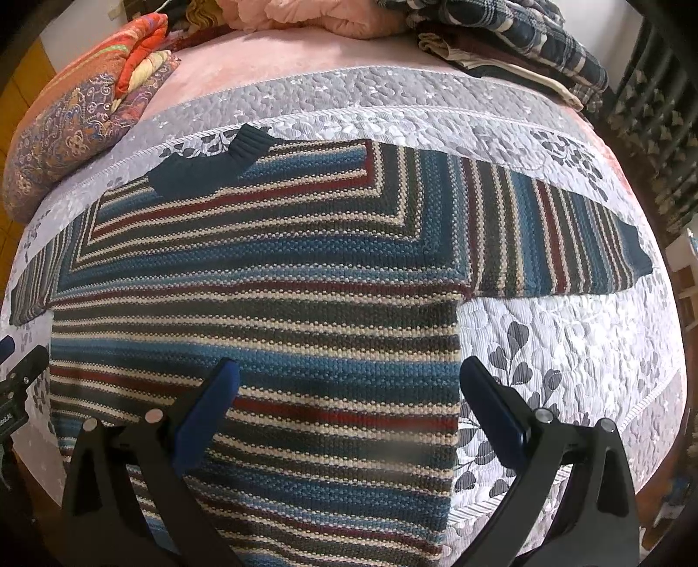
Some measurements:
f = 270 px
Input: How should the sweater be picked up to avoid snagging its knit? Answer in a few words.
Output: Grip gently, without pulling threads
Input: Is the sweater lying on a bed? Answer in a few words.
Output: Yes, it is
Input: Is the spot at (x=466, y=218) nearer to the camera than the spot at (x=268, y=462), or the other way round?
Output: spot at (x=268, y=462)
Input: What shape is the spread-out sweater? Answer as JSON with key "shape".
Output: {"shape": "T-shaped"}
